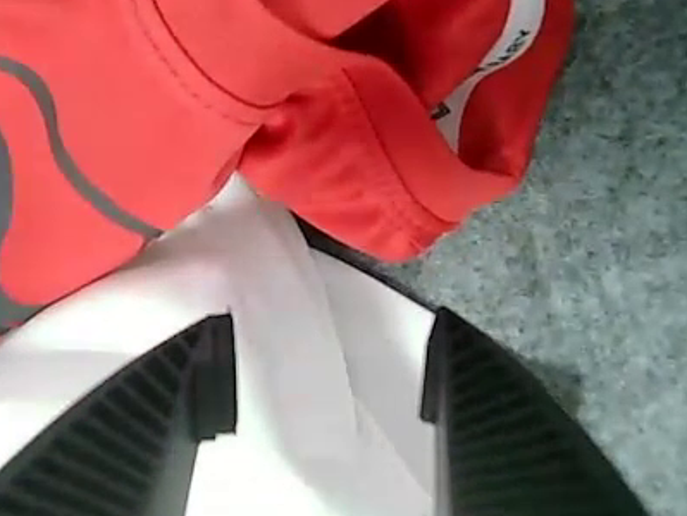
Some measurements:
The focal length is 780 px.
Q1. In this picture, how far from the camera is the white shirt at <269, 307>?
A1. around 17.6 cm

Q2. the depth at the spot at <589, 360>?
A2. around 19.1 cm

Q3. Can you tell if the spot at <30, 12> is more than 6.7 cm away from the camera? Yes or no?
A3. yes

